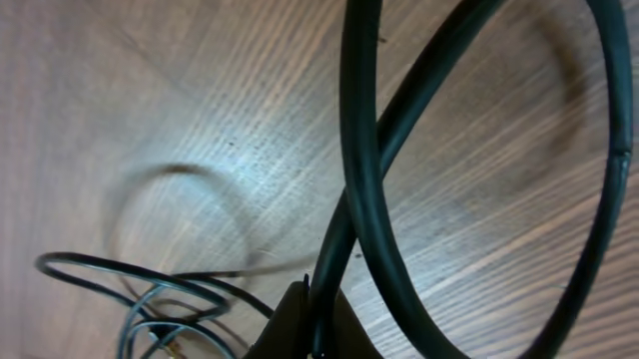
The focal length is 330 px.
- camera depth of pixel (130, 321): 29.2 centimetres
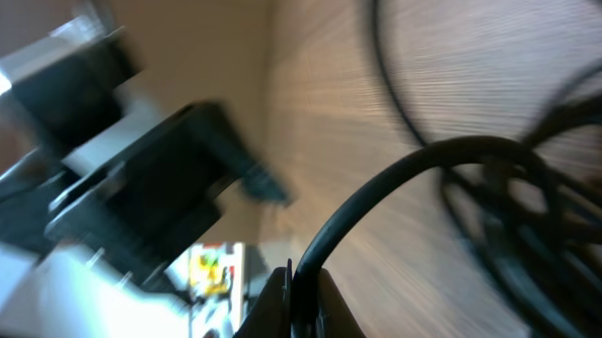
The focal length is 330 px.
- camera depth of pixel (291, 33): 64.3 centimetres
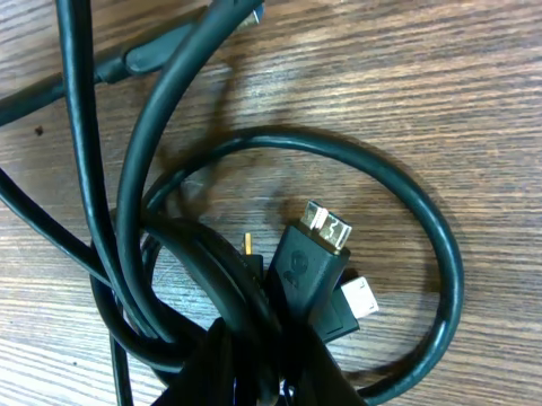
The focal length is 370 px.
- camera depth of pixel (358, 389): 11.6 centimetres
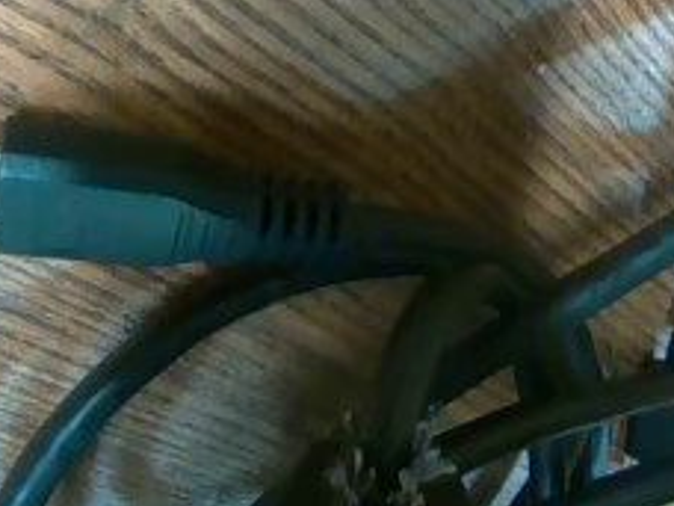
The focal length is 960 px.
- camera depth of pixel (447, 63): 11.9 centimetres
